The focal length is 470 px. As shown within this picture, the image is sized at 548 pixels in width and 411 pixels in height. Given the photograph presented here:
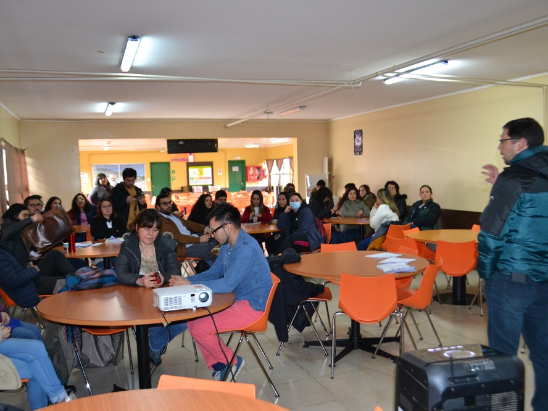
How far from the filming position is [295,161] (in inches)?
517

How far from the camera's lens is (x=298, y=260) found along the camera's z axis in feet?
13.2

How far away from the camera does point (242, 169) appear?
21.5m

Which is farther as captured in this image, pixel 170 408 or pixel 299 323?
pixel 299 323

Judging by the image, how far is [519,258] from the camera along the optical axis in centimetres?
241

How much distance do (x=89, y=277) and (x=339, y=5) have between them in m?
3.04

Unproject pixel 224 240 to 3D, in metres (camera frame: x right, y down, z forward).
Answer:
(-0.35, 0.25, 3.29)

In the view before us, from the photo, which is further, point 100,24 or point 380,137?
point 380,137

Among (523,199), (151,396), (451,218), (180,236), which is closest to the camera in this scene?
(151,396)

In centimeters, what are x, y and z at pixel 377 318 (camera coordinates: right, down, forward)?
(78, 85, 349)

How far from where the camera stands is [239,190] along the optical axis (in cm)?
2087

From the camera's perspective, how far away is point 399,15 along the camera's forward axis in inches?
174

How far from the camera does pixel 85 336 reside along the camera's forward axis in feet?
12.3

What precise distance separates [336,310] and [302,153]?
8064 mm

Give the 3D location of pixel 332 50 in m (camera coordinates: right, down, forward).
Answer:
(0.70, -1.84, 5.58)

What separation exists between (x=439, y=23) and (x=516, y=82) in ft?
10.3

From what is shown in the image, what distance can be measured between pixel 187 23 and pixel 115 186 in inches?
176

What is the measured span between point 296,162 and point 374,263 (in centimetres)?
913

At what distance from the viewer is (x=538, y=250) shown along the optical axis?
2395 millimetres

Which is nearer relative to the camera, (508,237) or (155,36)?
(508,237)

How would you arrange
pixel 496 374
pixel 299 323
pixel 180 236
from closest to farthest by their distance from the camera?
pixel 496 374
pixel 299 323
pixel 180 236

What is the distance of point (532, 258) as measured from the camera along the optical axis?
2.40m

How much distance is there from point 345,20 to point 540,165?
272 cm
